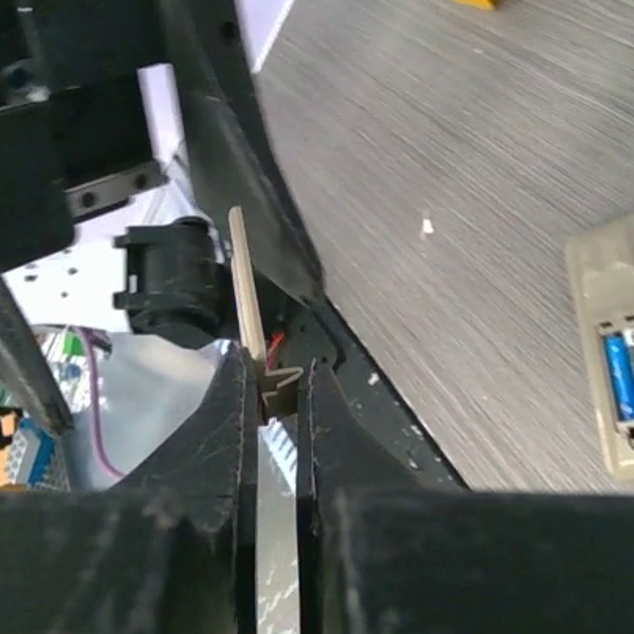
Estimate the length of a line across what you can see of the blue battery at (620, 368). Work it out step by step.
Real span ≈ 4.2 cm
Edges: (614, 334), (631, 419)
Span in the image = sqrt((631 - 614)^2 + (419 - 334)^2) = 87 px
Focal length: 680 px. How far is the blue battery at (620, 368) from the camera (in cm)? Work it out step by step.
Depth = focal length * real span / span in the image = 680 * 4.2 / 87 = 32.8 cm
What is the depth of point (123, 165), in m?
0.24
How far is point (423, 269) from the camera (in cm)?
48.0
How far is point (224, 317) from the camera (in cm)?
54.6
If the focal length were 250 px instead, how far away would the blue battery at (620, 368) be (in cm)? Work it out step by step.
Depth = focal length * real span / span in the image = 250 * 4.2 / 87 = 12.1 cm
